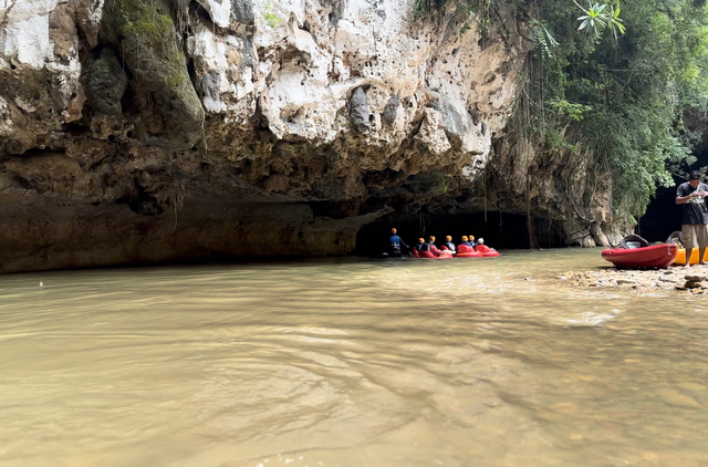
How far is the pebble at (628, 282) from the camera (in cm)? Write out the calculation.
Endpoints: (616, 282), (637, 283)
Actual size ~ 24.3 cm
Apparent size = sqrt((637 - 616)**2 + (283 - 282)**2) = 21 px
Focal length ~ 450 px
Depth = focal length * actual size / apparent size = 450 * 24.3 / 21 = 520.7 cm
